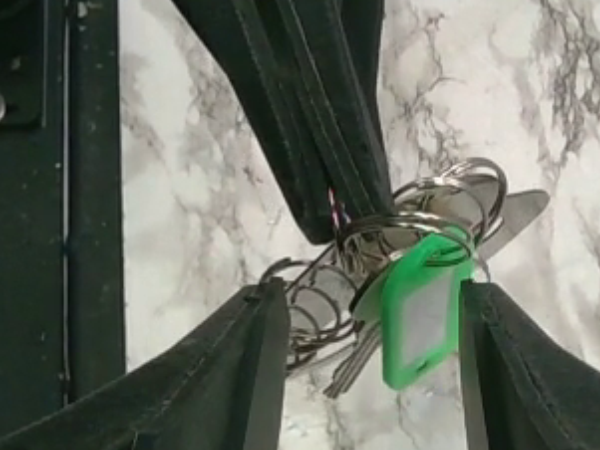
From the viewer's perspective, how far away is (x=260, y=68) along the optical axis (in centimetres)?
13.2

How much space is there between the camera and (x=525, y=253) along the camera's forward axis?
19.14 inches

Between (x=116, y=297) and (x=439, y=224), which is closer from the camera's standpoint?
(x=439, y=224)

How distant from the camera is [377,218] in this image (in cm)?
14.4

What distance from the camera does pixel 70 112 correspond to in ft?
1.632

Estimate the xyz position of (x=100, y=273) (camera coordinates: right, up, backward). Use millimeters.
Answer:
(-111, -27, -461)

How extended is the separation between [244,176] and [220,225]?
0.116 feet

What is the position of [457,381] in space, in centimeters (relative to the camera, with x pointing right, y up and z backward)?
(9.2, -9.1, -45.2)

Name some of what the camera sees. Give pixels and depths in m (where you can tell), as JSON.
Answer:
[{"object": "metal key blade", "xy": [511, 222]}, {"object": "keyring", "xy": [445, 200]}, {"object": "green tag", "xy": [421, 305], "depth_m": 0.155}]

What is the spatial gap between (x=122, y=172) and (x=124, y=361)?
0.369ft

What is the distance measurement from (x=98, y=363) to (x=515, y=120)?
0.998 ft

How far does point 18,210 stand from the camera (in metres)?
0.468

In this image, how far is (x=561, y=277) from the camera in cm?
48.2

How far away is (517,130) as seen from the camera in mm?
518

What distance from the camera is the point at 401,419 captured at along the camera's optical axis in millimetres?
442

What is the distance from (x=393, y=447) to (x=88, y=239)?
8.27 inches

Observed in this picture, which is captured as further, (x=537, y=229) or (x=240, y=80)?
(x=537, y=229)

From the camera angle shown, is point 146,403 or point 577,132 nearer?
point 146,403
